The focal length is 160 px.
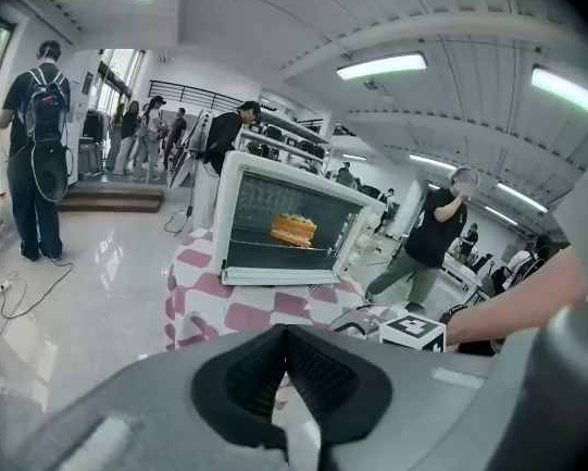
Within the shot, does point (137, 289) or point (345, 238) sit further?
point (137, 289)

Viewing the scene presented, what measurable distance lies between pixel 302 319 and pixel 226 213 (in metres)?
0.268

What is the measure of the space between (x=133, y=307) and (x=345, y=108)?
15.772ft

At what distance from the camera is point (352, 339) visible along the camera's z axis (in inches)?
3.09

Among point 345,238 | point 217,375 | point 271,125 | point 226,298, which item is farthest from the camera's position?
point 271,125

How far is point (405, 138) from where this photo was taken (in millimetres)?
3289

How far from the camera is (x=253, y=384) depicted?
61mm

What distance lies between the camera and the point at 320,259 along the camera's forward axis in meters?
0.481

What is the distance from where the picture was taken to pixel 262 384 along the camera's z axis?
0.068 m

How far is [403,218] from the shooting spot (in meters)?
4.721

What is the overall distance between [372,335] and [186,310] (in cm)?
33.4

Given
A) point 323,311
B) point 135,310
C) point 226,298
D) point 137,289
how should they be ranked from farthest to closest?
point 137,289 → point 135,310 → point 323,311 → point 226,298

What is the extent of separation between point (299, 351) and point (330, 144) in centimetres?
392.4

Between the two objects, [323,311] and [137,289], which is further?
[137,289]

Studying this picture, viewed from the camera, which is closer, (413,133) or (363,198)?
(363,198)

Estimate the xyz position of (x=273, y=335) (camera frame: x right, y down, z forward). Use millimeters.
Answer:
(-12, 60, 87)

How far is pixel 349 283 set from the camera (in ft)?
1.722

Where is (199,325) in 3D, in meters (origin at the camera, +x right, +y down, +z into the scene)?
(-0.186, 0.179, 0.268)

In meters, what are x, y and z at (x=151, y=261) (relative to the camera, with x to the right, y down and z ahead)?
(-1.257, 0.222, 1.144)

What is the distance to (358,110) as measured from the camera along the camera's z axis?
3.146m

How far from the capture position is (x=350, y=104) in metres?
3.014

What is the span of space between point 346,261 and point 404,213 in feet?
17.868

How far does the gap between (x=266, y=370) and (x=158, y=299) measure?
127.9cm
